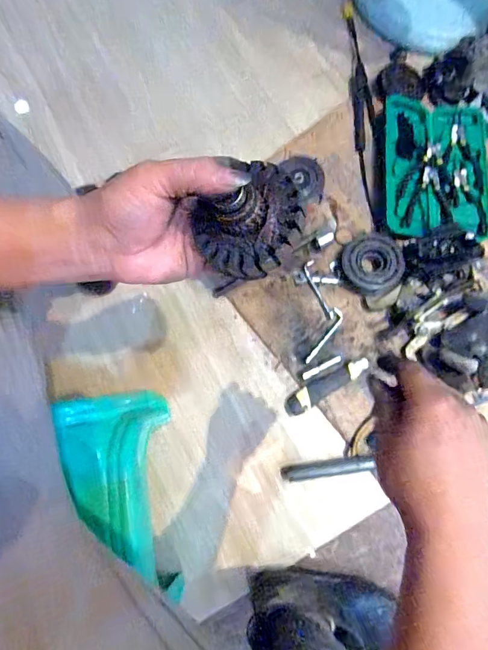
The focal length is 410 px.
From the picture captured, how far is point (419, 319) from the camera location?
0.708 metres

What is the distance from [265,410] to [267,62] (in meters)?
0.737

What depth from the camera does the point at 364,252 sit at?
0.764 meters

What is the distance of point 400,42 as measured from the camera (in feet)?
3.081

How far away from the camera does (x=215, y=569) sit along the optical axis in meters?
0.683

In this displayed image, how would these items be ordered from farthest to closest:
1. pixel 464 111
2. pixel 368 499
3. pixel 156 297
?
pixel 464 111
pixel 156 297
pixel 368 499

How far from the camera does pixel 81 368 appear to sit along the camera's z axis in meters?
0.763

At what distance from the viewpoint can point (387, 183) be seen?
2.686ft

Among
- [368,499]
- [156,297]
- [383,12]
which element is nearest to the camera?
[368,499]

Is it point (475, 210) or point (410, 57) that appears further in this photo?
point (410, 57)

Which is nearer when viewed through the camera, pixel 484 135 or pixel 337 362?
pixel 337 362

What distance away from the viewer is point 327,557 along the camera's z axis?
0.692 m

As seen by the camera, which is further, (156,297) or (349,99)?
(349,99)

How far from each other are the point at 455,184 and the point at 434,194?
5.7cm

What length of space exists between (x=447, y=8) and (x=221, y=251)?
1013mm

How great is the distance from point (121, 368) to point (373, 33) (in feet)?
3.084

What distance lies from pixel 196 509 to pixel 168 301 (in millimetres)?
371

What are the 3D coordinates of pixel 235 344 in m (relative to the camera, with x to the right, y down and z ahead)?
(-0.016, 0.037, 0.773)

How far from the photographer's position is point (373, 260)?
0.763m

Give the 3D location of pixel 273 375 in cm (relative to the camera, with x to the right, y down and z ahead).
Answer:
(5.3, 9.2, 75.3)

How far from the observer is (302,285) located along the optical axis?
0.776 metres

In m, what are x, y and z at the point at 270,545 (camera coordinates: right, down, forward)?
(0.045, 0.369, 0.690)

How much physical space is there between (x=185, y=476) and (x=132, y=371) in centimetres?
21.3
